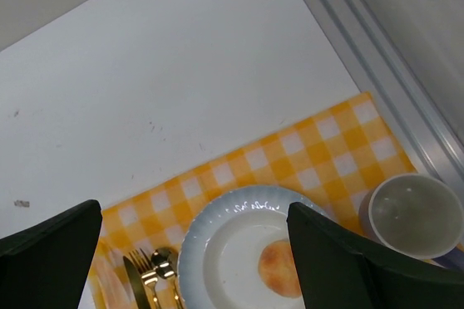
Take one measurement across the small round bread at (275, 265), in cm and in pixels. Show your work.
Actual size ≈ 6.2 cm
Endpoints: (270, 243), (283, 296)
Size in pixels = √((283 − 270)² + (296 − 243)²) = 55 px
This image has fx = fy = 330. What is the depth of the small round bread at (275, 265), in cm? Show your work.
Depth = focal length × actual size / size in pixels = 330 × 6.2 / 55 = 37.2 cm
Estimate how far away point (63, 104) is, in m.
0.57
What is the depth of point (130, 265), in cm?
46.2
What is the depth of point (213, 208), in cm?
42.2
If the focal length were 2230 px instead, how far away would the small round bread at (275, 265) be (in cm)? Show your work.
Depth = focal length × actual size / size in pixels = 2230 × 6.2 / 55 = 251.4 cm
